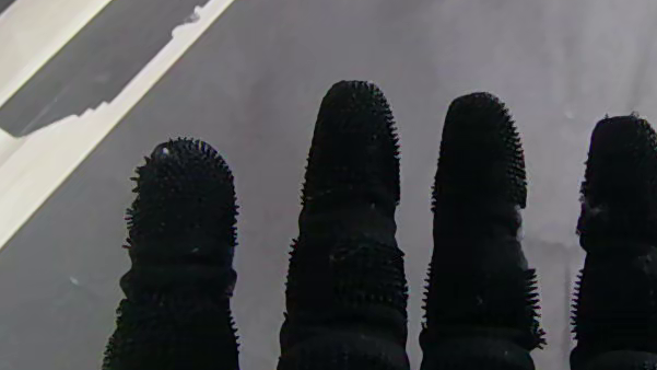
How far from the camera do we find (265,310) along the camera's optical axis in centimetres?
53.0

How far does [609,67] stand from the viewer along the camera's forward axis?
0.61 m

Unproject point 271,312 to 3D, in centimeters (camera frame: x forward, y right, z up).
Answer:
(53.2, -4.2, -10.3)

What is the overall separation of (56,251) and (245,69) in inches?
7.18

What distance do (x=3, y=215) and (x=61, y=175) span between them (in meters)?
0.04

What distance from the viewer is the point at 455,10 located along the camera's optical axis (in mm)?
547

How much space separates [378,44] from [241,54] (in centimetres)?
11.9

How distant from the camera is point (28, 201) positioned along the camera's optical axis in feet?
1.52

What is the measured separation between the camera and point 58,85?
1.504 ft

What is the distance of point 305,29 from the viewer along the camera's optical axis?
50.8 centimetres

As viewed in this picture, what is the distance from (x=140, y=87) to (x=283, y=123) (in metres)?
0.11

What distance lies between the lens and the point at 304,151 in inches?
20.59

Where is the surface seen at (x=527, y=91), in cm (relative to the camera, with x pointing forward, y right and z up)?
(58.5, 20.4, 9.5)

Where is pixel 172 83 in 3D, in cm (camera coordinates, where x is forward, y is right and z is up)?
(48.2, -11.4, 7.8)

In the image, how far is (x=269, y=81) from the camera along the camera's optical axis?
0.51 m

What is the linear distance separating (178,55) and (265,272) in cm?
18.6

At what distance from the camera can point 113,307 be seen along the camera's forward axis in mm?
493

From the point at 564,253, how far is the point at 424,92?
0.24m
